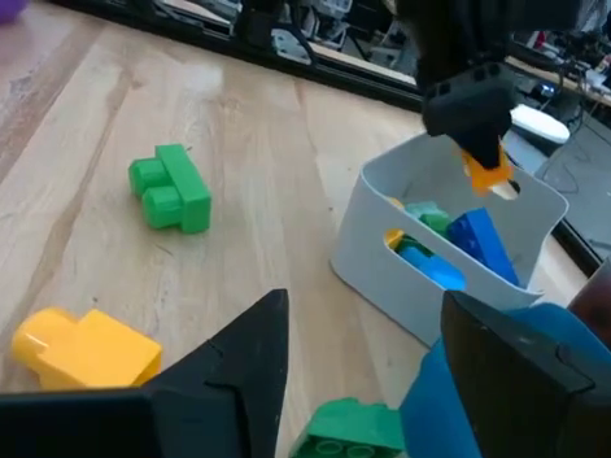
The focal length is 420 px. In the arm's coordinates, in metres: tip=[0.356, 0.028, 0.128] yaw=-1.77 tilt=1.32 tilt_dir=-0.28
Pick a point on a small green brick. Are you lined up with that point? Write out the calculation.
Small green brick: pixel (350, 436)
Spot straight below the gripper: below the picture
Offset right in the picture ≈ 0.029 m
Offset up in the picture ≈ 0.021 m
Picture right, in the arm's axes = (cos(yaw), sin(yaw)) = (cos(-1.77), sin(-1.77)) = (-0.198, -0.980)
Picture up, in the arm's axes = (-sin(yaw), cos(yaw)) = (0.980, -0.198)
Move = offset right × picture right + offset up × picture up = 0.029 × (-0.198, -0.980) + 0.021 × (0.980, -0.198) = (0.015, -0.033) m
New position = tip + move = (0.356, 0.028) + (0.015, -0.033) = (0.371, -0.005) m
Distance to move = √(0.015² + (-0.033)²) = 0.036 m
Lined up (within 0.02 m)? 0.036 ≥ 0.02, so no
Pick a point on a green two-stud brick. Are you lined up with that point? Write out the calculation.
Green two-stud brick: pixel (169, 187)
Spot straight below the gripper: below the picture
Offset right in the picture ≈ -0.094 m
Offset up in the picture ≈ 0.164 m
Picture right, in the arm's axes = (cos(yaw), sin(yaw)) = (cos(-1.77), sin(-1.77)) = (-0.198, -0.980)
Picture up, in the arm's axes = (-sin(yaw), cos(yaw)) = (0.980, -0.198)
Move = offset right × picture right + offset up × picture up = -0.094 × (-0.198, -0.980) + 0.164 × (0.980, -0.198) = (0.179, 0.060) m
New position = tip + move = (0.356, 0.028) + (0.179, 0.060) = (0.535, 0.088) m
Distance to move = √(0.179² + 0.060²) = 0.189 m
Lined up (within 0.02 m)? 0.189 ≥ 0.02, so no
